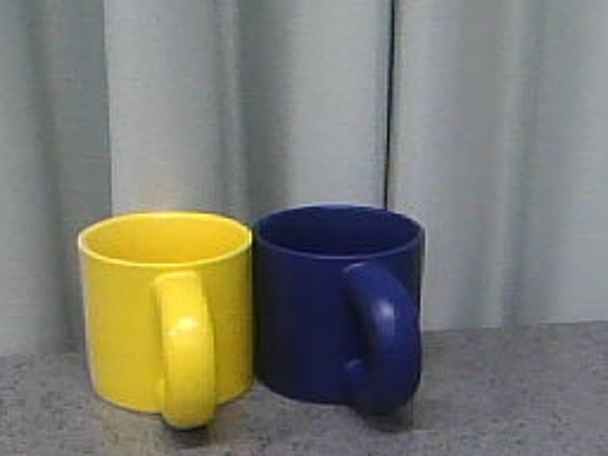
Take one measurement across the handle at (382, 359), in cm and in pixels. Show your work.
Real size ≈ 7.1 cm
Endpoints: (382, 267), (382, 412)
Size in the image = 412 − 267 = 145 px
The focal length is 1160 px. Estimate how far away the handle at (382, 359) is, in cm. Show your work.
Distance = focal length × real size ÷ size in the image = 1160 × 7.1 ÷ 145 = 56.8 cm
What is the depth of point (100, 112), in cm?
63.6
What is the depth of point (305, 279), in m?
0.571
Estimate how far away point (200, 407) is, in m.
0.548
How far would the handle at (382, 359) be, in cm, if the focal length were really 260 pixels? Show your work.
Distance = focal length × real size ÷ size in the image = 260 × 7.1 ÷ 145 = 12.7 cm
